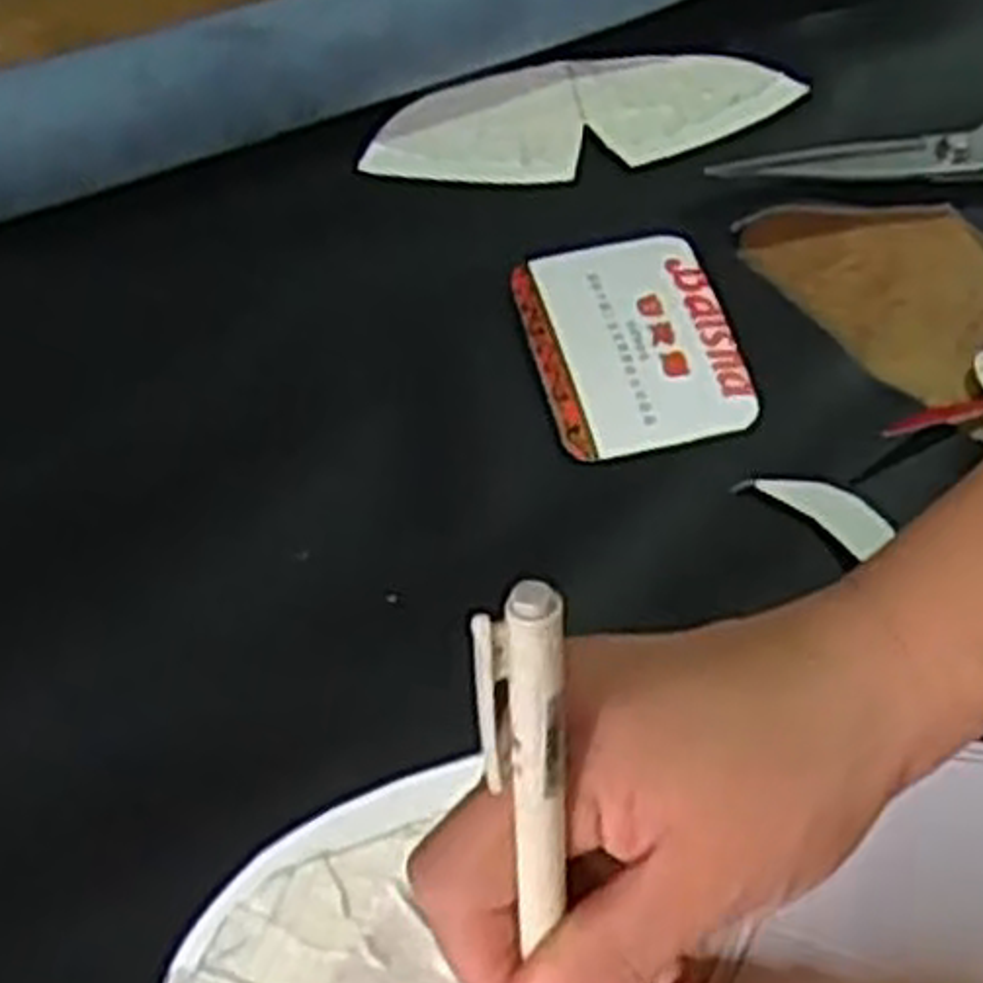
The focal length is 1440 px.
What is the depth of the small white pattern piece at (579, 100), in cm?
53.2
